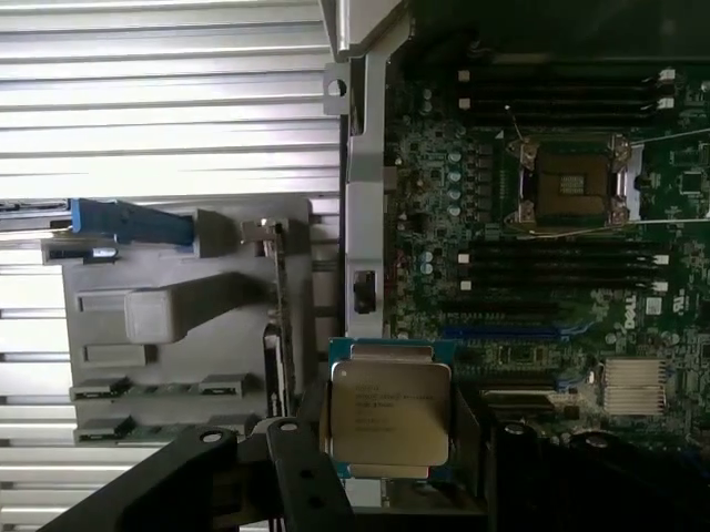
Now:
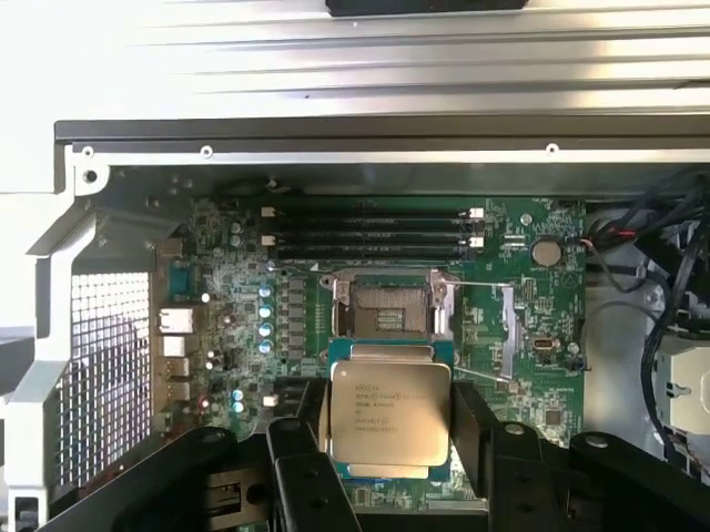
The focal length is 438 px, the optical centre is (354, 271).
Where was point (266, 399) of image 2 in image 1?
[458, 257]
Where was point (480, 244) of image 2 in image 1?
[671, 104]
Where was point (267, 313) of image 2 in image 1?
[458, 177]
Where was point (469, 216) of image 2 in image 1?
[658, 80]
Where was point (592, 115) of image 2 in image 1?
out of view
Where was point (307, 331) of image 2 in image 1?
[493, 197]
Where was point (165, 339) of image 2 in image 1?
hidden
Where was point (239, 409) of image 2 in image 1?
[428, 270]
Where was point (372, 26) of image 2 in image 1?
out of view
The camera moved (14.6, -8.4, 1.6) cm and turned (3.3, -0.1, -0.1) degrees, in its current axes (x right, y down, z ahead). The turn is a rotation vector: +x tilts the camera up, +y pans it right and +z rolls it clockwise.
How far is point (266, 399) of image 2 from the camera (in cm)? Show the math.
Same point in image 1: (458, 257)
Lens distortion: small
Without the rotation = (458, 257) rotated by (-3.3, 0.1, 0.1) degrees = (459, 282)
Disparity in x = 459 - 266 = 193 px
Pixels from centre = 459 - 354 = 105 px
Depth = (focal length * move right - pixels from centre * move ahead) / disparity = (438 * 14.6 - 105 * 1.6) / 193 = (6394.8 - 168) / 193 = 6226.8 / 193 = 32.3 cm
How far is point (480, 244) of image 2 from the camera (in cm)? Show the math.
Same point in image 1: (671, 104)
Lens distortion: small
Without the rotation = (671, 104) rotated by (-3.3, 0.1, 0.1) degrees = (666, 133)
Disparity in x = 666 - 480 = 186 px
Pixels from centre = 666 - 354 = 312 px
Depth = (focal length * move right - pixels from centre * move ahead) / disparity = (438 * 14.6 - 312 * 1.6) / 186 = (6394.8 - 499.2) / 186 = 5895.6 / 186 = 31.7 cm
